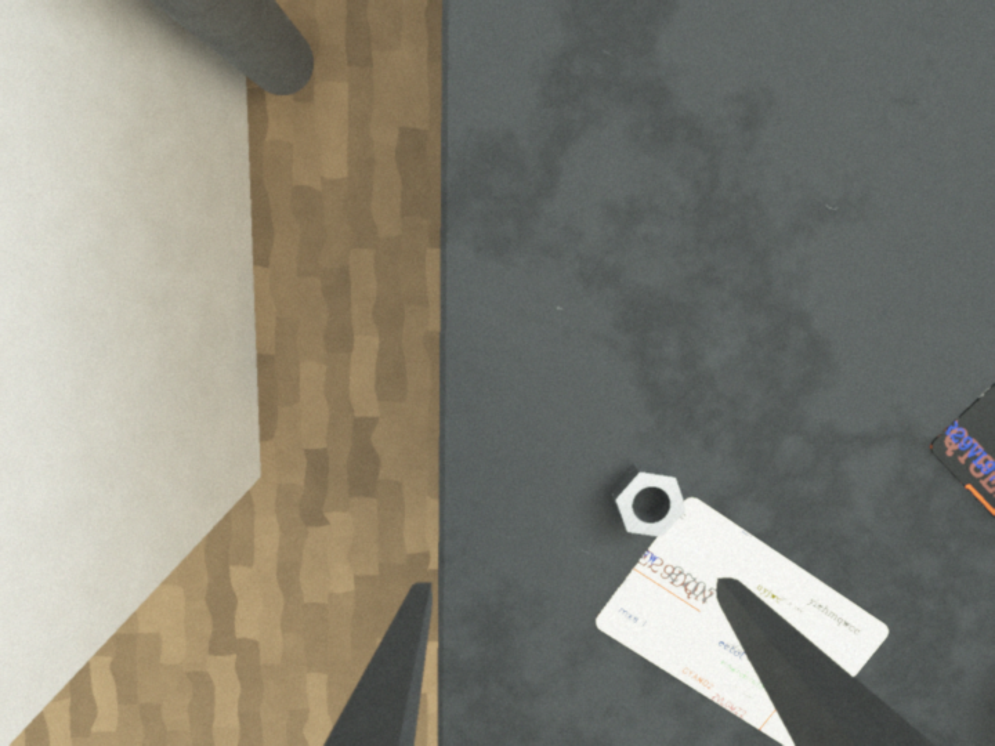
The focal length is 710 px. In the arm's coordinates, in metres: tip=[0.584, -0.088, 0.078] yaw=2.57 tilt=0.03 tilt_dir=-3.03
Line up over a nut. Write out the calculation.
Nut: at (657, 515)
Spot straight below the gripper: (523, 423)
Offset right in the picture: about 0.041 m
Offset up in the picture: about -0.029 m
Picture right, in the arm's axes = (cos(yaw), sin(yaw)) = (cos(2.57), sin(2.57)) = (-0.841, 0.541)
Picture up, in the arm's axes = (-sin(yaw), cos(yaw)) = (-0.541, -0.841)
Move = offset right * picture right + offset up * picture up = 0.041 * (-0.841, 0.541) + (-0.029) * (-0.541, -0.841) = (-0.019, 0.047) m
Goal = tip + move = (0.584, -0.088) + (-0.019, 0.047) = (0.565, -0.041) m
Distance to move = sqrt((-0.019)^2 + 0.047^2) = 0.051 m
Lined up before moving (within 0.02 m)? 0.051 >= 0.02, so no
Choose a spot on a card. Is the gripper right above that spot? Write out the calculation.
Card: at (695, 629)
Spot straight below the gripper: (523, 423)
Offset right in the picture: about 0.057 m
Offset up in the picture: about -0.072 m
Picture right, in the arm's axes = (cos(yaw), sin(yaw)) = (cos(2.57), sin(2.57)) = (-0.841, 0.541)
Picture up, in the arm's axes = (-sin(yaw), cos(yaw)) = (-0.541, -0.841)
Move = offset right * picture right + offset up * picture up = 0.057 * (-0.841, 0.541) + (-0.072) * (-0.541, -0.841) = (-0.009, 0.091) m
Goal = tip + move = (0.584, -0.088) + (-0.009, 0.091) = (0.575, 0.003) m
Distance to move = sqrt((-0.009)^2 + 0.091^2) = 0.091 m
Lined up (within 0.02 m)? 0.091 >= 0.02, so no
